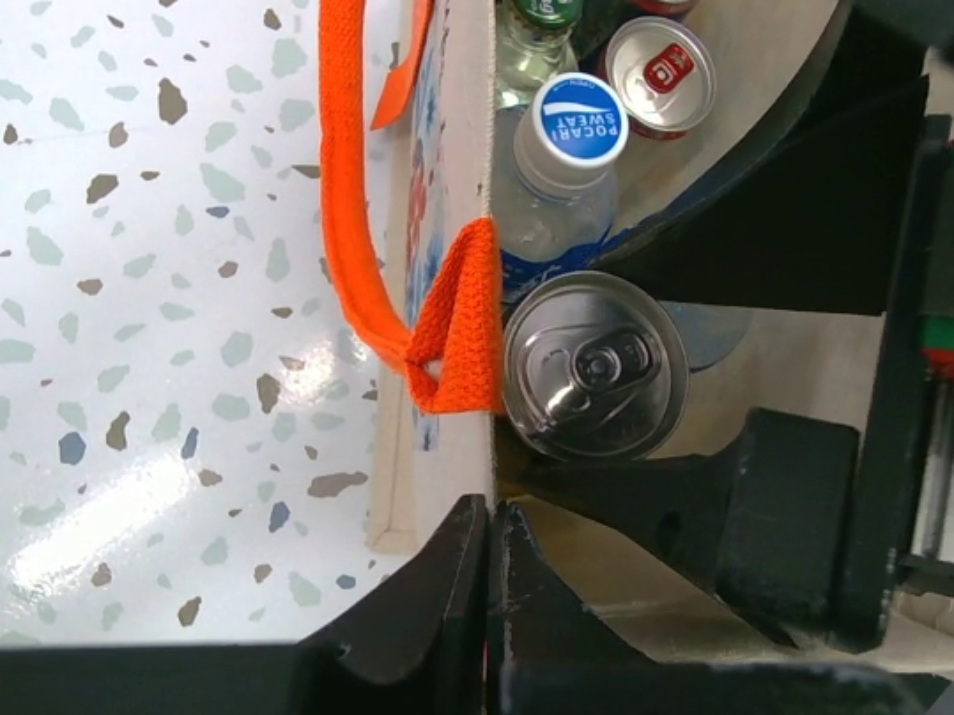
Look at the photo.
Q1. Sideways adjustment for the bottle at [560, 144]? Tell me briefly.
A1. 0.7 inches right or so.

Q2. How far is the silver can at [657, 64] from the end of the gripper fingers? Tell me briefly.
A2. Close to 9.1 inches.

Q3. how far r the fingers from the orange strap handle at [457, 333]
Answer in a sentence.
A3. The orange strap handle at [457, 333] is 1.5 inches away.

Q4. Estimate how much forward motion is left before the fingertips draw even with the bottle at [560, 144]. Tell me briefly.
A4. 4.1 inches more.

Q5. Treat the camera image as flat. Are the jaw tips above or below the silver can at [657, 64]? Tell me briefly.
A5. In the camera image, the jaw tips are below the silver can at [657, 64].

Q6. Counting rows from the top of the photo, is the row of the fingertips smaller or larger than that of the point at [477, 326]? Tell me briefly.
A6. The row number is larger for the fingertips.

